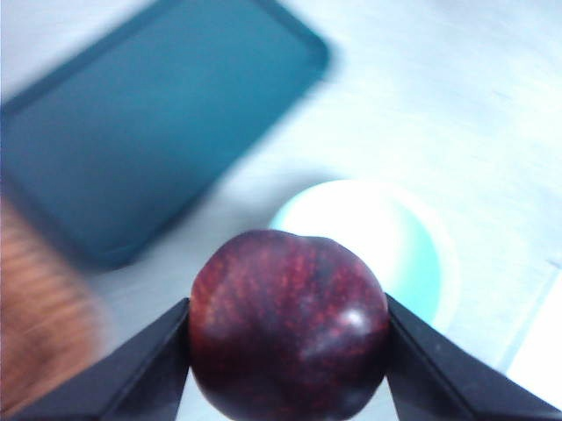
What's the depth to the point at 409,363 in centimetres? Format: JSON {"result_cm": 9.1}
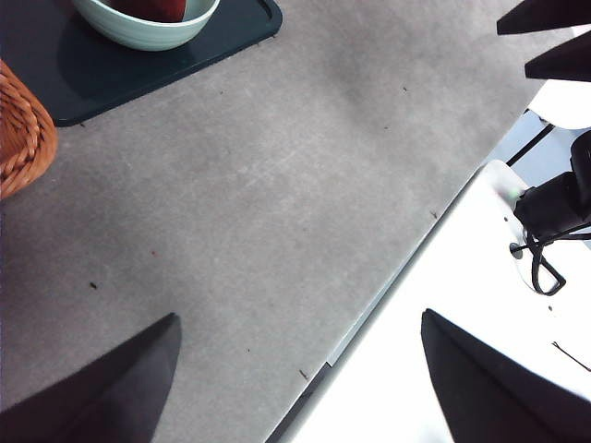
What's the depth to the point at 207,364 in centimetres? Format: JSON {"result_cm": 28.6}
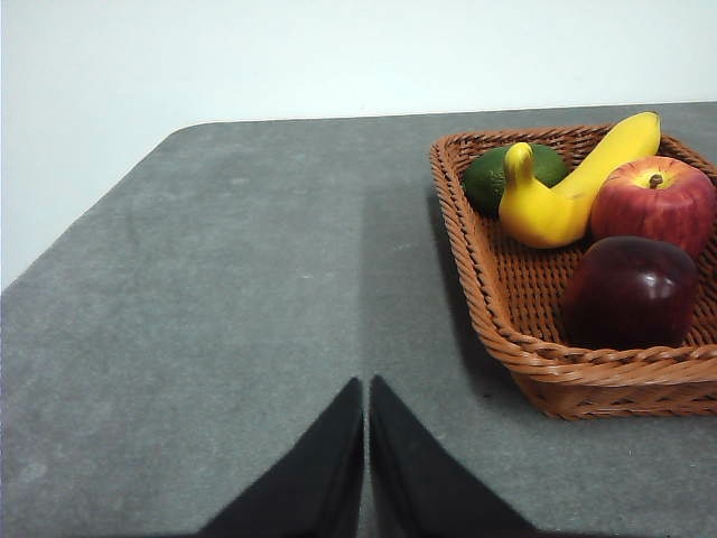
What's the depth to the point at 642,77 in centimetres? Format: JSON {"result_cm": 68.5}
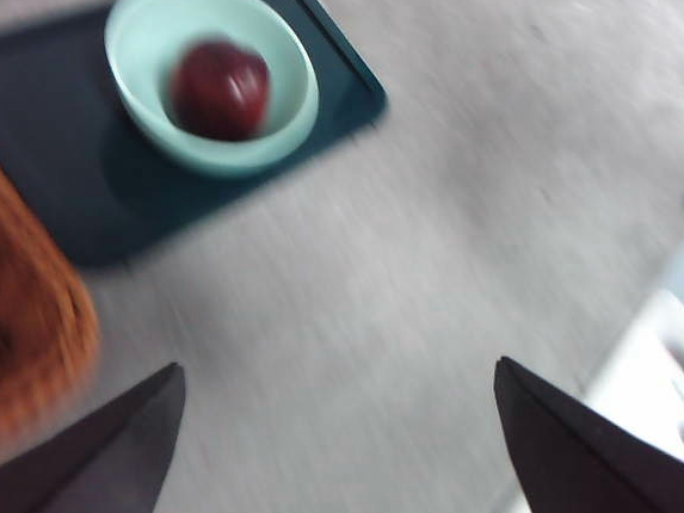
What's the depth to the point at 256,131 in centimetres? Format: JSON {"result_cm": 35.0}
